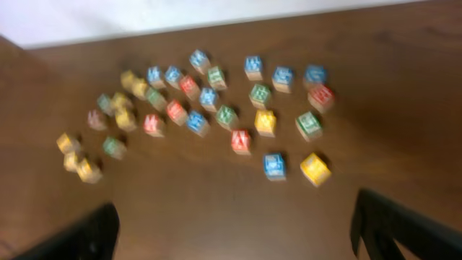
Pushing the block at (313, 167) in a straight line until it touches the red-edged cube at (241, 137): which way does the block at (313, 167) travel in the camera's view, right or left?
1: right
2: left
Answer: 2
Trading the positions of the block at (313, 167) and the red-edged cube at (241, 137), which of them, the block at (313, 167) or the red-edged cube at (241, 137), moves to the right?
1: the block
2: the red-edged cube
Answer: 2
